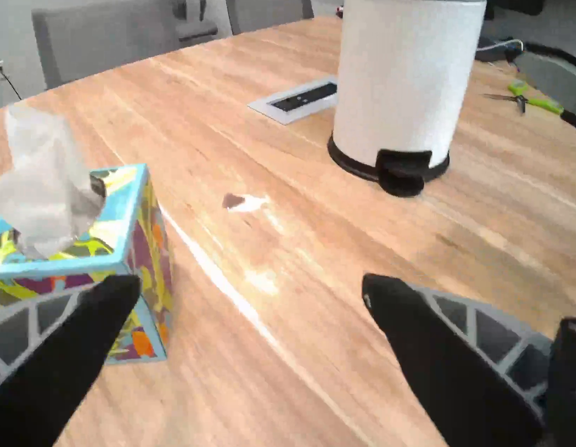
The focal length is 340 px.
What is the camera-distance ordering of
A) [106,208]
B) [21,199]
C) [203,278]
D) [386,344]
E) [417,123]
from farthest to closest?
[417,123] → [203,278] → [386,344] → [106,208] → [21,199]

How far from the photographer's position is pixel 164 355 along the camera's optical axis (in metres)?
0.28

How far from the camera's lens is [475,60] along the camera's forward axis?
89.2 centimetres

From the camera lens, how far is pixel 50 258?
19.8cm

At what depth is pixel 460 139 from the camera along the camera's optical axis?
1.845 feet

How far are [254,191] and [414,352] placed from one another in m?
0.38

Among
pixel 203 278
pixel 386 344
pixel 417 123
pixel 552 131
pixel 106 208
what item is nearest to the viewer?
pixel 106 208

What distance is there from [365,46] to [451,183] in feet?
0.73

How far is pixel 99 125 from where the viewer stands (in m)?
0.60

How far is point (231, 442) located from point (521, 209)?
17.00 inches

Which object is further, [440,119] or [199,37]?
[199,37]

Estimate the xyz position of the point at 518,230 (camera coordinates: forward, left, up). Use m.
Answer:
(0.408, -0.281, -0.011)

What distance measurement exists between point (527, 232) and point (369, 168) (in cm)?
20.6

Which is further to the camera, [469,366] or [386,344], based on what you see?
[386,344]

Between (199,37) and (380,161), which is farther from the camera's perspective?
(199,37)

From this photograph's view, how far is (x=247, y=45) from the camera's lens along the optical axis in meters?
0.99

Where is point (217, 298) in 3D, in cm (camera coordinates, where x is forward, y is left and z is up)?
(33.4, 6.7, -7.4)

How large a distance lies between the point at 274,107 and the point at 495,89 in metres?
0.51

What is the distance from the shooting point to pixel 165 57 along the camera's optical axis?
0.92m

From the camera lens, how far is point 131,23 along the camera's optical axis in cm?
97.5

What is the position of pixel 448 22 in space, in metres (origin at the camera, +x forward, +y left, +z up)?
(0.329, -0.171, 0.206)

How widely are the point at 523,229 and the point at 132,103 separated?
28.57 inches

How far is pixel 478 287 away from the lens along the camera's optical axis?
0.35m
